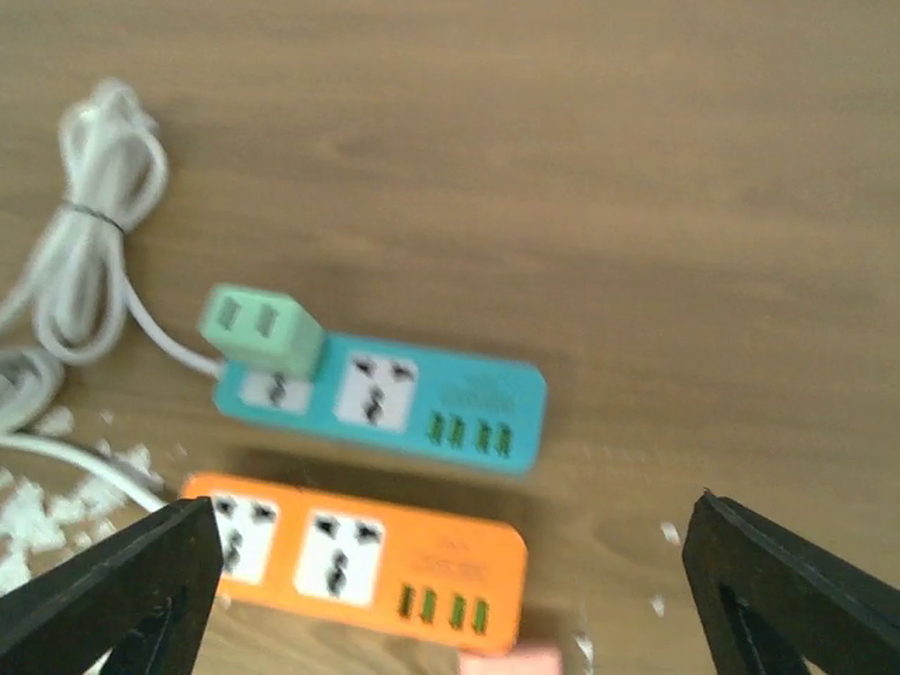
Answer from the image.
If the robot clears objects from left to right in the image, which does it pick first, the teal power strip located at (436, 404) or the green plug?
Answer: the green plug
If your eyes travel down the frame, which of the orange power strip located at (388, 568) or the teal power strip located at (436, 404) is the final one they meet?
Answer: the orange power strip
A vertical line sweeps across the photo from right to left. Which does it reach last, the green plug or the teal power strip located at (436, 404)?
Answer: the green plug
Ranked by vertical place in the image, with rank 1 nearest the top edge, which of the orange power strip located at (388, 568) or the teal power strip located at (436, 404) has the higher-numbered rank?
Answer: the orange power strip
